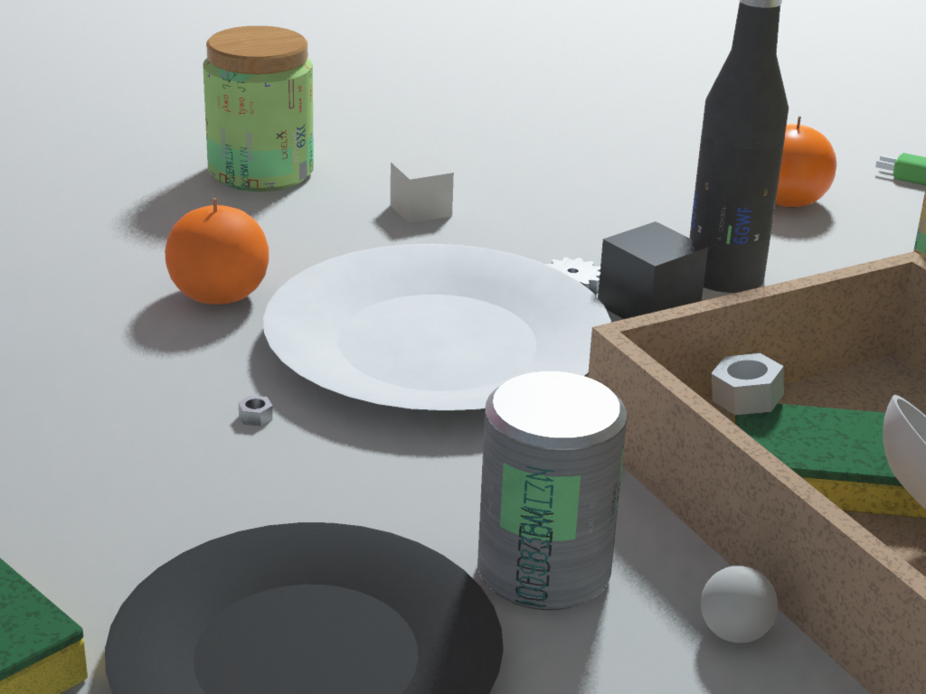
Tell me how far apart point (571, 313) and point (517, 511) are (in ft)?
1.054

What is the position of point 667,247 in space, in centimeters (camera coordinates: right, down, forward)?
(14.6, -7.1, 112.9)

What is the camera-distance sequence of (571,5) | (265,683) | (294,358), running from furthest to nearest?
(571,5) > (294,358) > (265,683)

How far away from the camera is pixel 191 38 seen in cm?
165.4

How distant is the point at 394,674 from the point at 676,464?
0.732ft

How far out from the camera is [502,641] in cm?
80.7

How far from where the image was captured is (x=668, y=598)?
34.05 inches

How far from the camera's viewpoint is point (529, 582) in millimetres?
840

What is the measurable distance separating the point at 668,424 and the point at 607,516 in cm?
10.6

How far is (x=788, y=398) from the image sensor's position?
1050 millimetres

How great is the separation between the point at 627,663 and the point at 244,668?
0.195 metres

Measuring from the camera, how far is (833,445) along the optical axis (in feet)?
3.116

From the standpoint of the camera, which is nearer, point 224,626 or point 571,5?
point 224,626

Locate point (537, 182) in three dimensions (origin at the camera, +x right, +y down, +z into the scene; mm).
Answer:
(64, -141, 1357)

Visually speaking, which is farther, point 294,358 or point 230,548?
point 294,358

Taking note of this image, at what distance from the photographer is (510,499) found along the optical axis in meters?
0.822

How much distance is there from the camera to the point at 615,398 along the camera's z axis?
2.734ft
